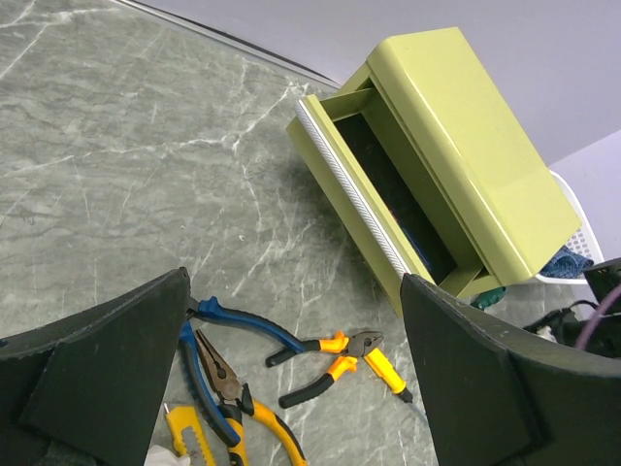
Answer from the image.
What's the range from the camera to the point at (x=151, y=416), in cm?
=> I'd estimate 11.6 centimeters.
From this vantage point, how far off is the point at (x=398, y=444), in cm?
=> That's 42.2 centimeters.
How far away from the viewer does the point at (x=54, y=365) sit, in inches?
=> I'd estimate 2.8 inches.
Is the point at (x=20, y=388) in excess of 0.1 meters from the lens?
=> No.
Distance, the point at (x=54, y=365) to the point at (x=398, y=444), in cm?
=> The distance is about 43.3 centimeters.
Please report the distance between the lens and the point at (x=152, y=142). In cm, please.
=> Depth: 39.6 centimeters.
